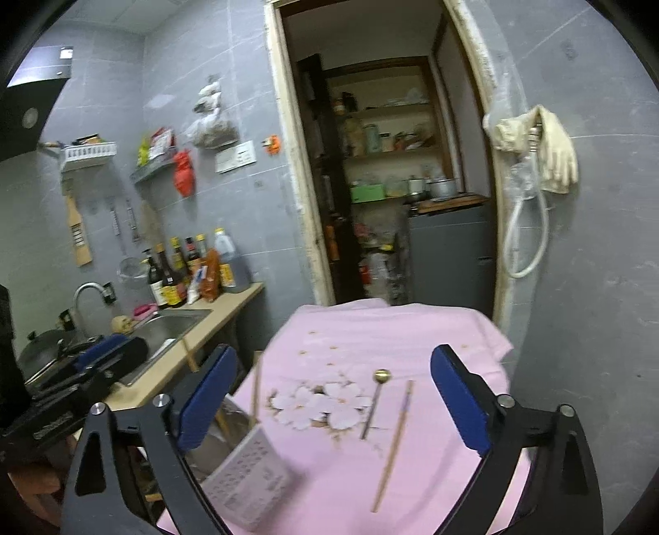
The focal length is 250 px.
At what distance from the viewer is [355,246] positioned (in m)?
1.709

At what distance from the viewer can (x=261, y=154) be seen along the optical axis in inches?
31.44

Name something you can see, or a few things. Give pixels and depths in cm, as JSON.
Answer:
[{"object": "basket", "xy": [243, 478], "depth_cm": 18.1}, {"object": "spoon", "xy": [373, 403], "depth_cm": 36.8}]

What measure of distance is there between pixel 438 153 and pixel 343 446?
212.9 cm

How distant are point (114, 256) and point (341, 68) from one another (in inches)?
80.97

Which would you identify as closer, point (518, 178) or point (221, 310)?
point (518, 178)

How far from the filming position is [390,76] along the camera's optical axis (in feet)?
5.228

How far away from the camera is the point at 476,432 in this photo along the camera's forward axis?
6.0 cm

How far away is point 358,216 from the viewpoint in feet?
7.016

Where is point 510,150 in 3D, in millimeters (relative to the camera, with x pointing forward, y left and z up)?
(528, -521, 370)

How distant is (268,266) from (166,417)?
0.923 m

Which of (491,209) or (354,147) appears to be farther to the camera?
(354,147)

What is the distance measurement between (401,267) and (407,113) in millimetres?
1310

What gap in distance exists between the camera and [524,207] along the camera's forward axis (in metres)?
0.637

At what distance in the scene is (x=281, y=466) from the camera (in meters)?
0.237

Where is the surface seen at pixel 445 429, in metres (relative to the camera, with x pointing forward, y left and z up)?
(0.286, -0.162, -0.215)

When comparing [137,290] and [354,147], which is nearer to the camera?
[137,290]

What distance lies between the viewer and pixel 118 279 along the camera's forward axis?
0.776m
